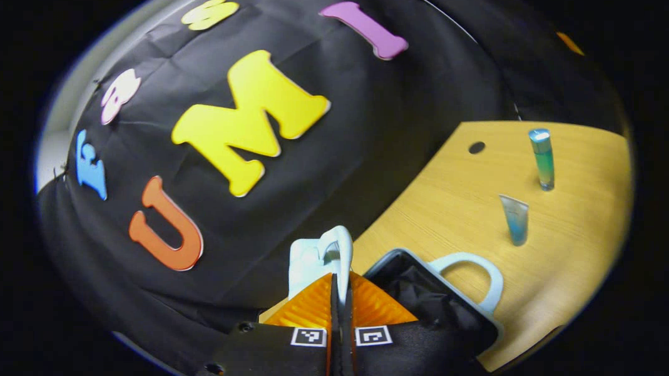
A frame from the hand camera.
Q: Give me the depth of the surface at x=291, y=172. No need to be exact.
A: The surface at x=291, y=172 sits about 45cm away.
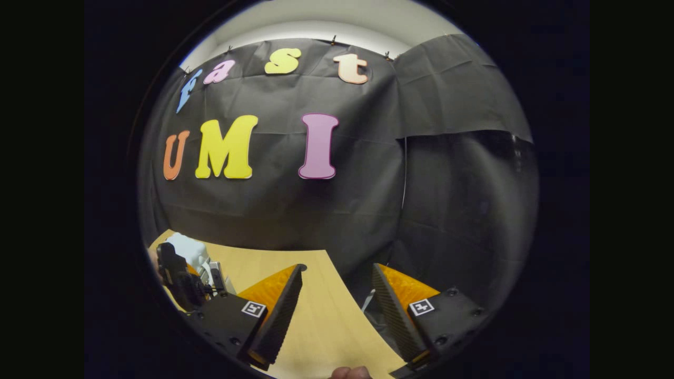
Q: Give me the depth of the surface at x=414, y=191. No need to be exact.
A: The surface at x=414, y=191 sits about 81cm away.
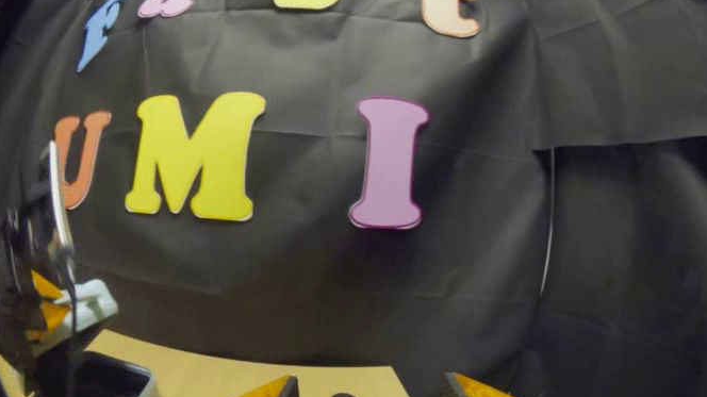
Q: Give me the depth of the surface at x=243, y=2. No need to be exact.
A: The surface at x=243, y=2 sits about 76cm away.
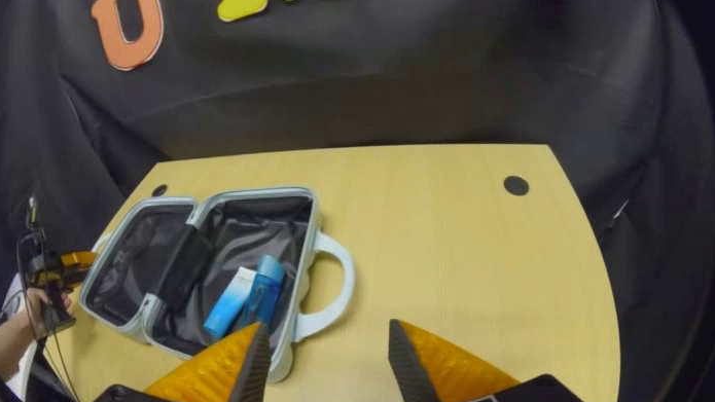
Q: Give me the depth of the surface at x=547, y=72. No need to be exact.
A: The surface at x=547, y=72 sits about 59cm away.
